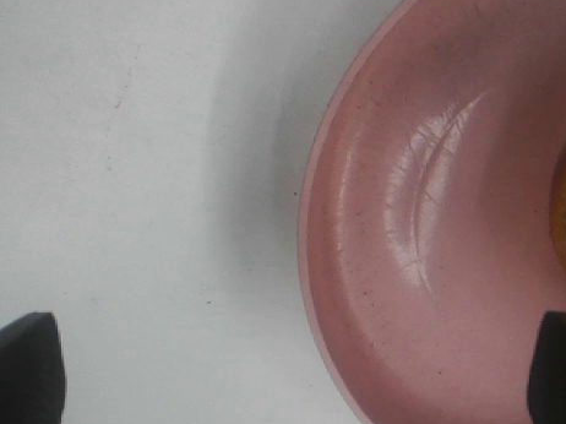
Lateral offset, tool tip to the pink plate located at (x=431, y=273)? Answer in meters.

I'd say 0.053 meters to the right.

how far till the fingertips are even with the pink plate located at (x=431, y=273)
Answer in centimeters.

I'd say 10.0 centimeters.

